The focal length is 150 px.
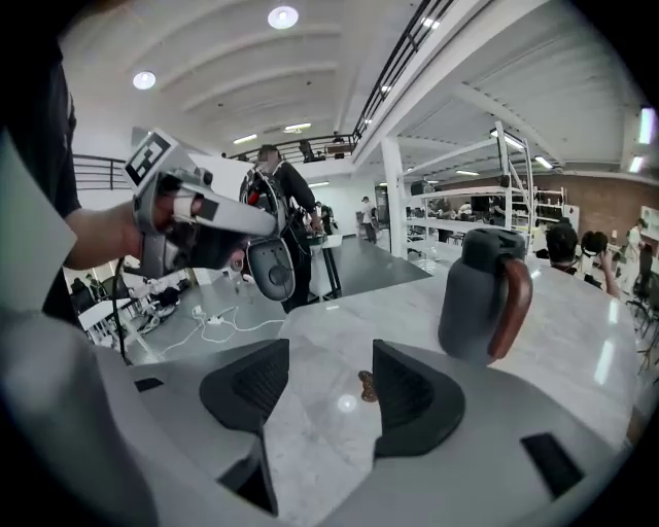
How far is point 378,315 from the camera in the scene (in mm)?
399

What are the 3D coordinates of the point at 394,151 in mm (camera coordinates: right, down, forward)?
(1470, -2533, 2845)

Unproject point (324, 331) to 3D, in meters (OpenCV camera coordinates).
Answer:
(-0.009, 0.162, 0.363)

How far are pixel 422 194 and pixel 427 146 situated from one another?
3.088m

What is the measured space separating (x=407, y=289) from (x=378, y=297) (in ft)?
0.383

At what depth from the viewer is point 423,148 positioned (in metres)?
3.853

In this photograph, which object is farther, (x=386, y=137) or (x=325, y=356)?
(x=386, y=137)

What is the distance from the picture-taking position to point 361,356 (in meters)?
0.280

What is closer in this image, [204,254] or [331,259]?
[204,254]

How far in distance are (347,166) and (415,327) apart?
669.5cm

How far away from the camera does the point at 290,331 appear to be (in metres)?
0.372

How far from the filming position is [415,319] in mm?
360

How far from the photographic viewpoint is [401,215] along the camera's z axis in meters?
3.223

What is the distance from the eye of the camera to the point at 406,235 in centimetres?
338.2

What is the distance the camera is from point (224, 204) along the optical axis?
0.117 m

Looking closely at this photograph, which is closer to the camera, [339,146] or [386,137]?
[386,137]

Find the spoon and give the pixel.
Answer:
(366, 386)

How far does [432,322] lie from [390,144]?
12.906 ft
